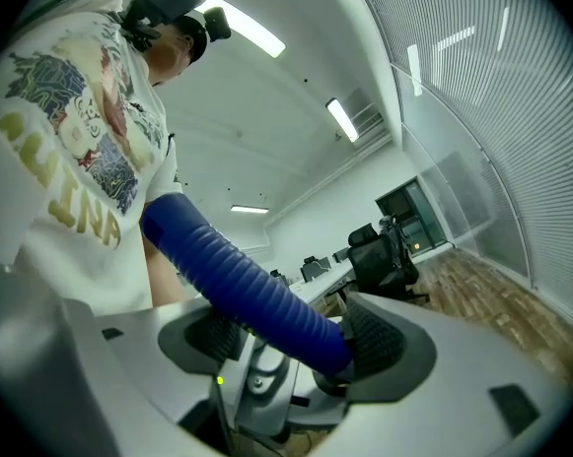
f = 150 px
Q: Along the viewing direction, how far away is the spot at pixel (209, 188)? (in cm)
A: 351.2
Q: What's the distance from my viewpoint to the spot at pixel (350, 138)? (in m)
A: 2.482
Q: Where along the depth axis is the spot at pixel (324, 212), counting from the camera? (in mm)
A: 4268
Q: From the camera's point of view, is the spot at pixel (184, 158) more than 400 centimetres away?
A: nope
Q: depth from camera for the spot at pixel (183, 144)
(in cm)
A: 221.0
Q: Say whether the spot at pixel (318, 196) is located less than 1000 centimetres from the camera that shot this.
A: yep
